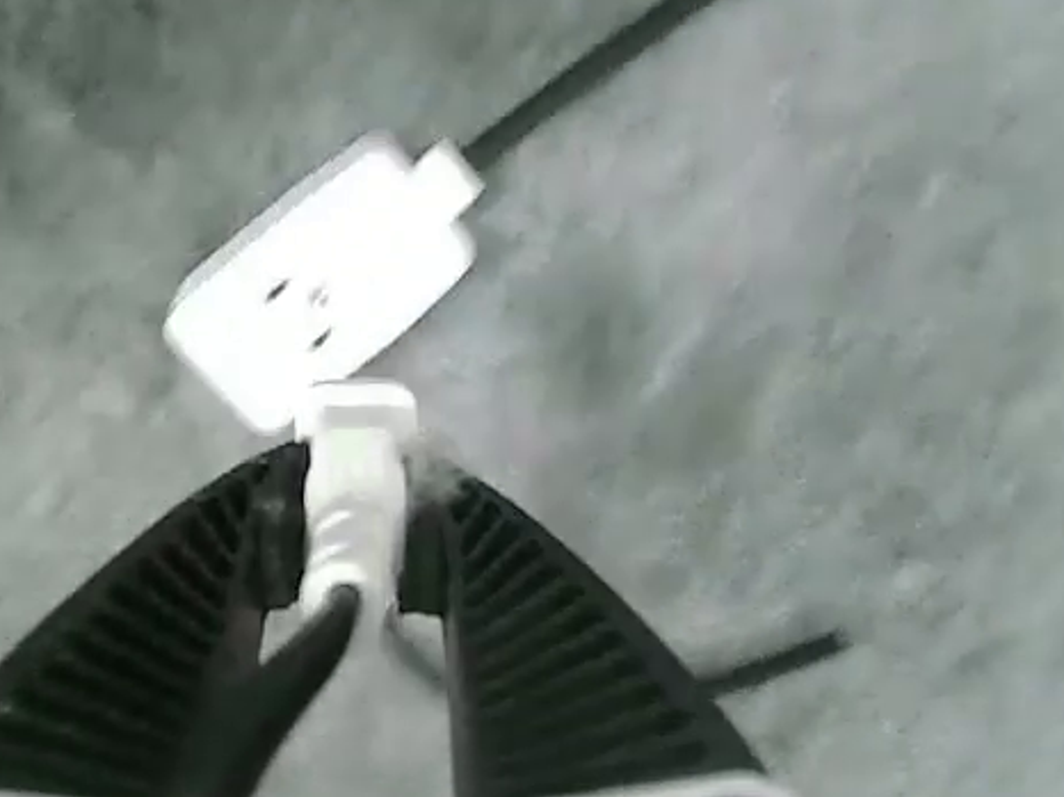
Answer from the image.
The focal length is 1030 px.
| grip width for the white outlet socket at column 323, row 282 | 35 millimetres. |
| the white outlet socket at column 323, row 282 depth value | 193 millimetres. |
| true length of the white outlet socket at column 323, row 282 | 67 millimetres. |
| d(the white outlet socket at column 323, row 282, the white two-prong plug at column 355, row 430) | 66 millimetres. |
